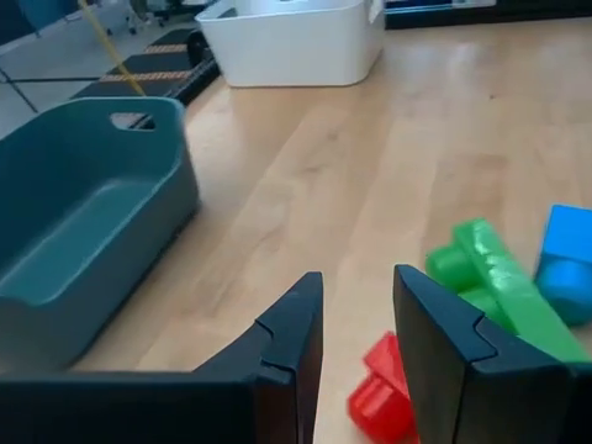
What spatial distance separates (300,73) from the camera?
440 mm

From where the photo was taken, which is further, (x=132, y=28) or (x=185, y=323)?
(x=132, y=28)

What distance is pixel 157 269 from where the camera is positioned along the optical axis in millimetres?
283

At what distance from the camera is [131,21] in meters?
4.244

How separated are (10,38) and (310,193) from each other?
16.911 feet

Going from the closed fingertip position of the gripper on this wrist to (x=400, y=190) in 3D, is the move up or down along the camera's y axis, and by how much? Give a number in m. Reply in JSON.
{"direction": "up", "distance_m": 0.043}

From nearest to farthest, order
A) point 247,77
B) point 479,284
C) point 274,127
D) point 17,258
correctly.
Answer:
1. point 479,284
2. point 17,258
3. point 274,127
4. point 247,77

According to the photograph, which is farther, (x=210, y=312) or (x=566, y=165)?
(x=566, y=165)

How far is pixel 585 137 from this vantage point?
29.1 cm

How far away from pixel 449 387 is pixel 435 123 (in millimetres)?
315

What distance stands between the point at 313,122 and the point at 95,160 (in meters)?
0.199

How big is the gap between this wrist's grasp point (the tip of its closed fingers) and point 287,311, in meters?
0.034

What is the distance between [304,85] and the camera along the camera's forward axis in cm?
45.0

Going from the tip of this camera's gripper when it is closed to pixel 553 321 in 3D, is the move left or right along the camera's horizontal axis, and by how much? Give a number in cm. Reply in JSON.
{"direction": "right", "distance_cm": 9.2}

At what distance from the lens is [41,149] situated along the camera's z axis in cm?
32.0

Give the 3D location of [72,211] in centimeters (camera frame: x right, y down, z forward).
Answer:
(-18.9, -0.9, 34.4)

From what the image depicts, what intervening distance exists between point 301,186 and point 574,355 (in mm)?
215

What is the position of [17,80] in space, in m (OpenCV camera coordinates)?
(-2.478, -1.260, 3.652)

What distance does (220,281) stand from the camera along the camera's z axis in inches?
10.32

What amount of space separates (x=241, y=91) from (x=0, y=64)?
15.718 feet

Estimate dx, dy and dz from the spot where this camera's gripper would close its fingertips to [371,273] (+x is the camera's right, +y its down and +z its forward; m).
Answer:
(0.031, 0.011, 0.132)

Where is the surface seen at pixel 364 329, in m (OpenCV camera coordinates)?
(0.037, 0.058, 0.213)

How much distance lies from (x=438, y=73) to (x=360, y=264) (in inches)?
10.63

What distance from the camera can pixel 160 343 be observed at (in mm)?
236

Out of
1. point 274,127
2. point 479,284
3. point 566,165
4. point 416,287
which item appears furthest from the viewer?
point 274,127

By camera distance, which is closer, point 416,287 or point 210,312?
point 416,287

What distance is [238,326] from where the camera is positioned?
23.3 centimetres
